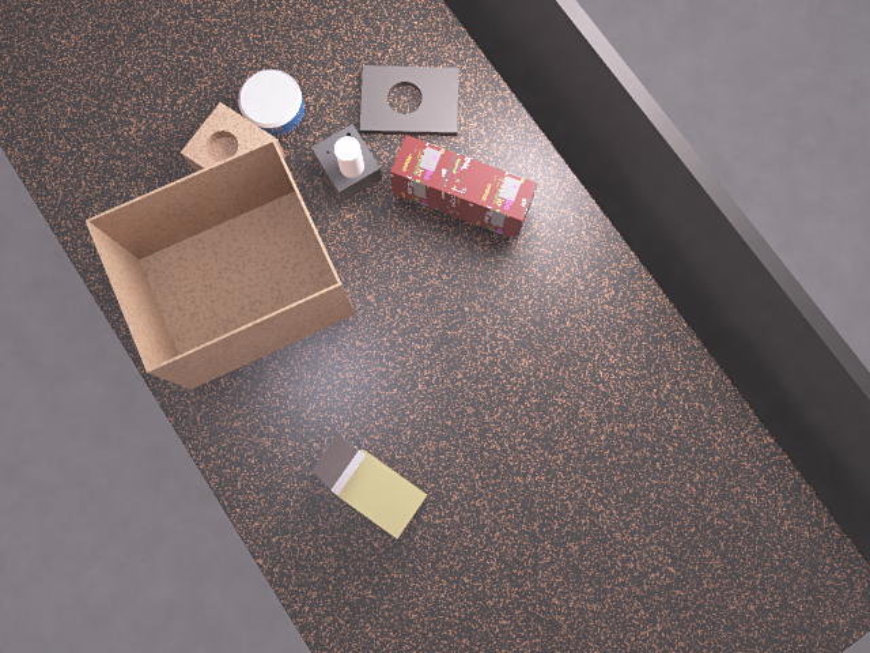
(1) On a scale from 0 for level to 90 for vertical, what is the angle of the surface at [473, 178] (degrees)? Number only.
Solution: 0
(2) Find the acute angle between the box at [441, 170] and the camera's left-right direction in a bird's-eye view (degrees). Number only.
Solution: 21
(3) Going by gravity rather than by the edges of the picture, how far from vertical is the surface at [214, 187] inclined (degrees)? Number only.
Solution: 0
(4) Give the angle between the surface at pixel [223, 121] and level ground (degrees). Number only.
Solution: 0
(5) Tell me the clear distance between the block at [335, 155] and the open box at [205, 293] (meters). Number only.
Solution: 0.042
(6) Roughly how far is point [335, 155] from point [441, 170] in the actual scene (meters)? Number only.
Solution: 0.149
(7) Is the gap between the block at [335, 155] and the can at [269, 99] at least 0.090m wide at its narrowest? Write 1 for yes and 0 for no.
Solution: 0
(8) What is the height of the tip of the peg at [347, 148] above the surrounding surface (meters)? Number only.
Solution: 0.057
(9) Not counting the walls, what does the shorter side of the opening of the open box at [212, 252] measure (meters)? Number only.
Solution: 0.186
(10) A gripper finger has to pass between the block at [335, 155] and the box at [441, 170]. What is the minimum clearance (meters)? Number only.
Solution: 0.021
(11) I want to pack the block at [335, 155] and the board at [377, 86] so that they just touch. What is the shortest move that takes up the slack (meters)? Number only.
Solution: 0.008
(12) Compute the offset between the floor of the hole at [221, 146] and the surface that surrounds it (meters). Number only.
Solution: 0.019
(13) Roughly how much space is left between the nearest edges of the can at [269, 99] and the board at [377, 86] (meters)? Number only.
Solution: 0.078
